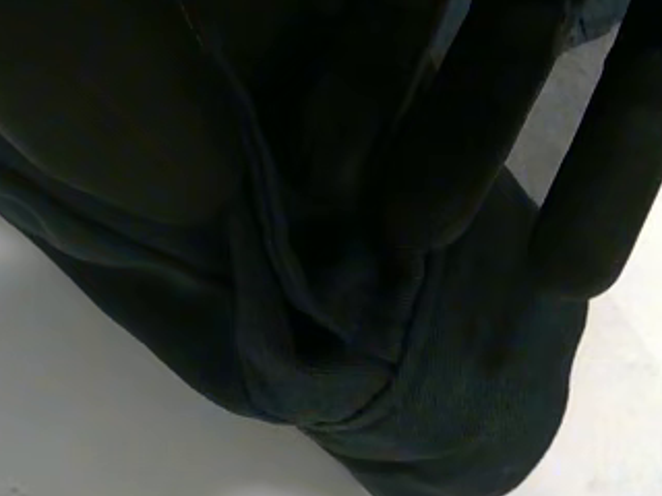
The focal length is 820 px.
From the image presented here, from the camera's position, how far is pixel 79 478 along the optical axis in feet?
0.489

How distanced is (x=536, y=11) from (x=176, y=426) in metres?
0.102

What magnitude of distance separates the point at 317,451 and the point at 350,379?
0.053 m

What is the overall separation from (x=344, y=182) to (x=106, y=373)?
6.7 centimetres

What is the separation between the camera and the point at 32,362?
15.5cm

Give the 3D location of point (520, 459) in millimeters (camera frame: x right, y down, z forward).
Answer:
(36, 41, 156)

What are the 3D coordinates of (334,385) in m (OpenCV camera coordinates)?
(0.000, 0.021, 0.127)

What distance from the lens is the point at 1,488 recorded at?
0.142 metres

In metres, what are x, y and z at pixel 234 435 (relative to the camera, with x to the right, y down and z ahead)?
(-0.020, 0.039, 0.168)

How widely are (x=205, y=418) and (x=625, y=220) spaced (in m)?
0.091

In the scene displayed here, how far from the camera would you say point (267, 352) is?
0.124m

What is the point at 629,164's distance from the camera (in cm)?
12.0

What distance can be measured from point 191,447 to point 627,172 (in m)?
0.097

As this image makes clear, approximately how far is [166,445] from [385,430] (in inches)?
1.91

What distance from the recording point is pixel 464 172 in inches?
4.81

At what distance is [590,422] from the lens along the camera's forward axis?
21.5 cm

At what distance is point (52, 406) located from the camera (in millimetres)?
153

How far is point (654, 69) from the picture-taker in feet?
0.385
